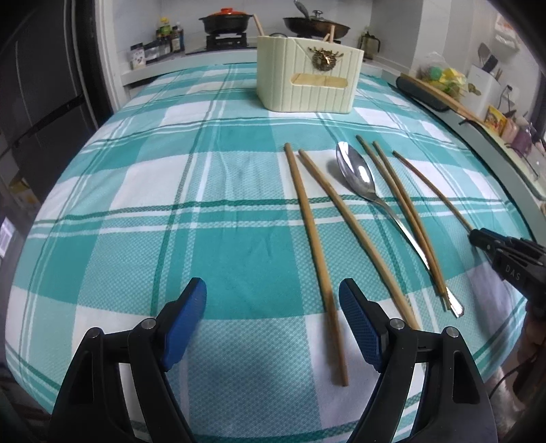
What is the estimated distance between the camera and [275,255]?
0.144 meters

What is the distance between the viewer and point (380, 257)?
13.8 cm

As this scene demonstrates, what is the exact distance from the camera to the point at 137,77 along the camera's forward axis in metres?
0.506

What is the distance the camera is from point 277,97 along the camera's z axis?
27.3cm

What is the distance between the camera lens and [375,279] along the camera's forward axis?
0.132 m

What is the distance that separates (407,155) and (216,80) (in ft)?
1.509

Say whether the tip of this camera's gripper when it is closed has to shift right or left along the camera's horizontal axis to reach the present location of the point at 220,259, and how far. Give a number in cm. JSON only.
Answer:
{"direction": "left", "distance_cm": 3.4}

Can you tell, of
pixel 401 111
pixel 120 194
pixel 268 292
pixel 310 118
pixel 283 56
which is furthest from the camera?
pixel 401 111

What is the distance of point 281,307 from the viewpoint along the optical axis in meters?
0.121

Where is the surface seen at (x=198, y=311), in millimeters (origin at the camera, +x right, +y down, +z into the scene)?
(-38, 46, 100)

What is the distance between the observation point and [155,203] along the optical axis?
0.169m

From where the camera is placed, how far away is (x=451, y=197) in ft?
0.652

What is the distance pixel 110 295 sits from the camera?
4.46 inches

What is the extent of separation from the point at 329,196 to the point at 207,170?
11.9 cm

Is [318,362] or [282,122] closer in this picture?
[318,362]

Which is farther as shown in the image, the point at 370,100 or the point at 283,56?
the point at 370,100

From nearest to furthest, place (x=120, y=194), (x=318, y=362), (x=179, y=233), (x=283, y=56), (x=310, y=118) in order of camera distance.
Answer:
(x=318, y=362), (x=179, y=233), (x=120, y=194), (x=283, y=56), (x=310, y=118)

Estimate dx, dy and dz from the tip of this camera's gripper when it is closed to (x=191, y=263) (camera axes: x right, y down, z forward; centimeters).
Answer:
(-5.4, -0.9, 0.5)

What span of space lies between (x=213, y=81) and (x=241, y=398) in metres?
0.571

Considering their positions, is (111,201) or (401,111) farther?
(401,111)

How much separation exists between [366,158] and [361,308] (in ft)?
0.651

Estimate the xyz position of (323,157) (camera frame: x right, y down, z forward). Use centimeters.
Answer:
(5.7, -7.4, 21.8)

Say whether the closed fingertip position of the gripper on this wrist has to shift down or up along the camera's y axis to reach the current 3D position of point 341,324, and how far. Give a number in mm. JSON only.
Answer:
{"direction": "down", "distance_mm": 26}

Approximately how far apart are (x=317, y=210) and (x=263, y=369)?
0.125m

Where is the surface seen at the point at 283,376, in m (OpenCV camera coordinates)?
(0.007, 0.083, 0.094)

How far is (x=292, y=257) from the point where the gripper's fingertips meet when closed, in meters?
0.023

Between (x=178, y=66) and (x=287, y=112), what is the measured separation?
56.3 centimetres
